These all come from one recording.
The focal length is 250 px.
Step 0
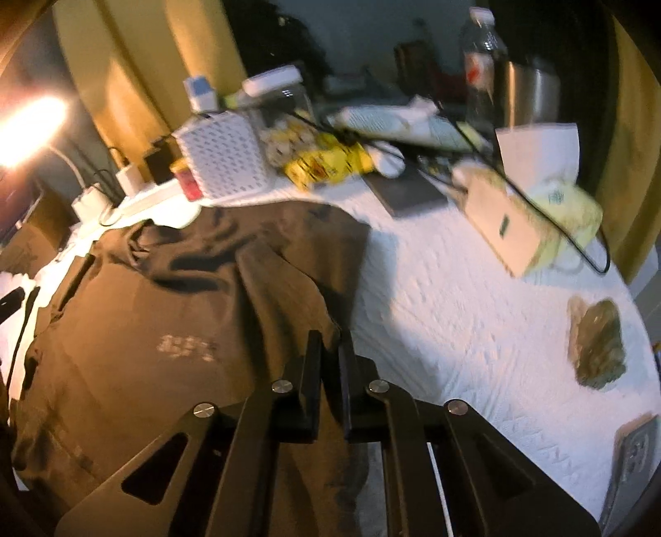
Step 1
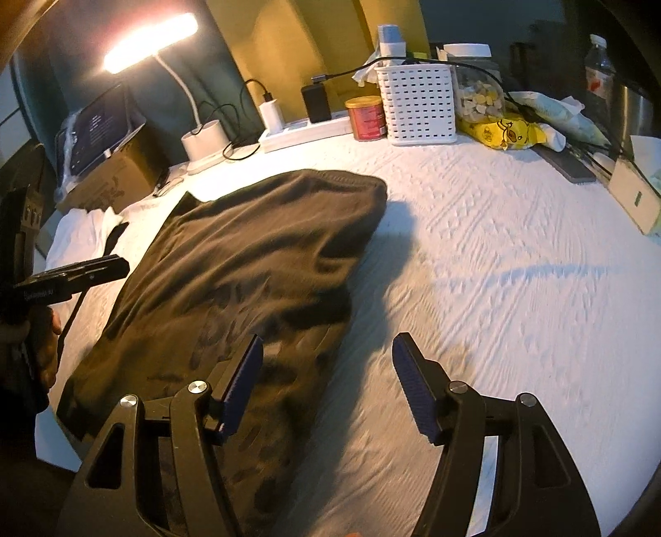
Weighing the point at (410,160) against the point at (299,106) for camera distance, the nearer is the point at (410,160).
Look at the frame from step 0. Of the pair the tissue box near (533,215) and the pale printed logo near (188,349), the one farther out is the pale printed logo.
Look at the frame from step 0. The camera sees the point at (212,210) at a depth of 10.6 inches.
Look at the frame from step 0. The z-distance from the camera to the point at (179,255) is 8.2 inches.
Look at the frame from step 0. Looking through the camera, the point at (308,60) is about 15.8 inches away.
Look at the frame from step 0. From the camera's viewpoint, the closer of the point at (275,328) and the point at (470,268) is the point at (275,328).
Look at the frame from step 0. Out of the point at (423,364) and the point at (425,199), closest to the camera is the point at (423,364).
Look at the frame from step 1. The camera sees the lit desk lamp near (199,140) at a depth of 16.5 inches.
